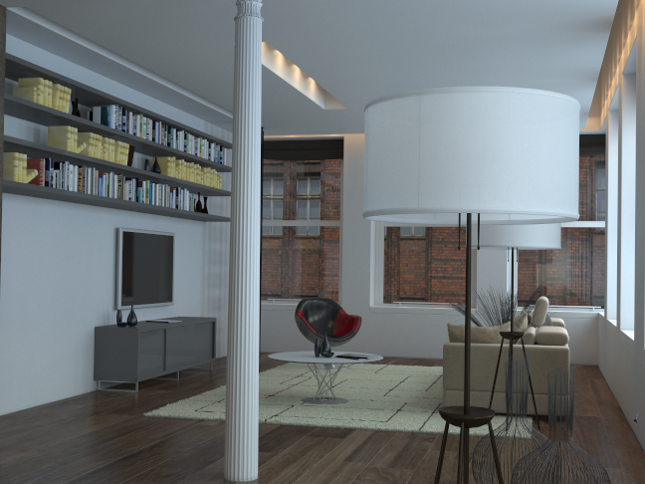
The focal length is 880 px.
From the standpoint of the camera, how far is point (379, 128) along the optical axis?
9.01 feet

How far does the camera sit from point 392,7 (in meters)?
6.11

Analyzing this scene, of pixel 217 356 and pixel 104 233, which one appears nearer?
pixel 104 233

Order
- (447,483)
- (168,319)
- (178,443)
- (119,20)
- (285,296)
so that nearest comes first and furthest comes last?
1. (447,483)
2. (178,443)
3. (119,20)
4. (168,319)
5. (285,296)

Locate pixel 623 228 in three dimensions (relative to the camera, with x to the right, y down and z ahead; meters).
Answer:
(2.73, -0.12, 7.97)

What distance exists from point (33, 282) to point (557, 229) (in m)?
4.24

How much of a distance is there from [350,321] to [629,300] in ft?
11.8

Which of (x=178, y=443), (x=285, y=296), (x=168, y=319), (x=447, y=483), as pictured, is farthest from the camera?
(x=285, y=296)

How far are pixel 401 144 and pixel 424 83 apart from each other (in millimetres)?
6080

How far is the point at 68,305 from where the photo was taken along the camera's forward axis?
310 inches

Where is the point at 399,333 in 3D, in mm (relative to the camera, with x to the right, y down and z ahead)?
(1037, 1224, 11837)

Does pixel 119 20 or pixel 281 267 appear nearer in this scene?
pixel 119 20

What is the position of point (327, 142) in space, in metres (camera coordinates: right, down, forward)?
(0.08, -1.39, 12.43)

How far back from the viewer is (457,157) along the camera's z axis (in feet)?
8.42

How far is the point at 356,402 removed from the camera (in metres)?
7.68

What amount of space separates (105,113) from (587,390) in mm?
5371

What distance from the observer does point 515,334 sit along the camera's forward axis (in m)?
6.46

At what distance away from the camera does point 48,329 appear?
7567 millimetres

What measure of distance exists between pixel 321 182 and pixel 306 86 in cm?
336

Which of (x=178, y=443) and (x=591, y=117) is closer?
(x=178, y=443)

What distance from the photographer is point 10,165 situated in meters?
6.50

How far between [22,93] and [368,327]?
640cm

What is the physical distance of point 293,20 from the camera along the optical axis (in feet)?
21.2
